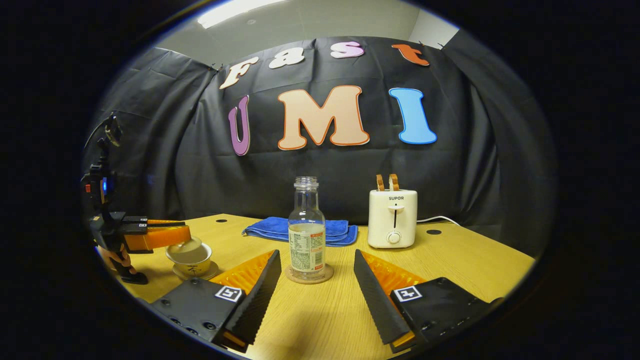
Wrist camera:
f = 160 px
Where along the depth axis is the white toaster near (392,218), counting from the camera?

348 millimeters

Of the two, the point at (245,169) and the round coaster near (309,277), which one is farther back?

the point at (245,169)

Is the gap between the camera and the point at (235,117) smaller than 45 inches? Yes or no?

yes

